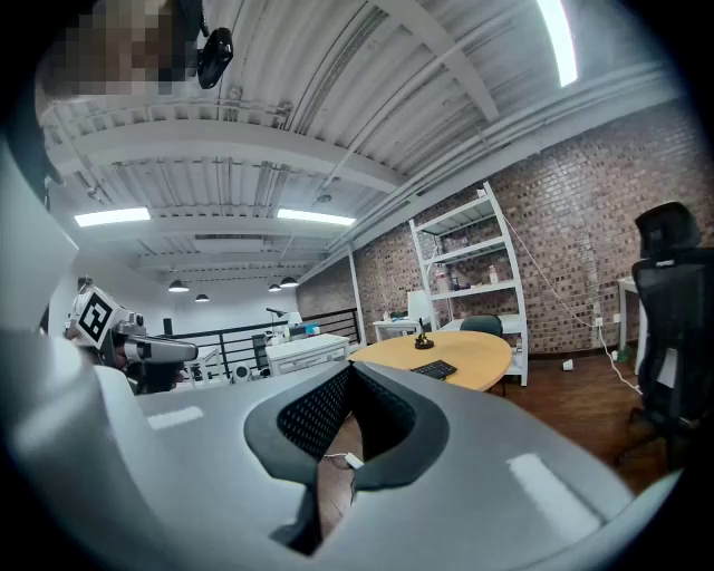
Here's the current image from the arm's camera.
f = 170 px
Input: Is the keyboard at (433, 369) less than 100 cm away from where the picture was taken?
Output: Yes.
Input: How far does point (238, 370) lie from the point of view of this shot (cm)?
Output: 211.9 cm.
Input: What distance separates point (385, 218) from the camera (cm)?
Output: 319.1 cm.
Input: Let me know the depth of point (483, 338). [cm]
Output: 87.9 cm.
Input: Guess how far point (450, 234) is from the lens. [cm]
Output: 219.2 cm.
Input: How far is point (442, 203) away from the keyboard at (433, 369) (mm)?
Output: 2405 mm.
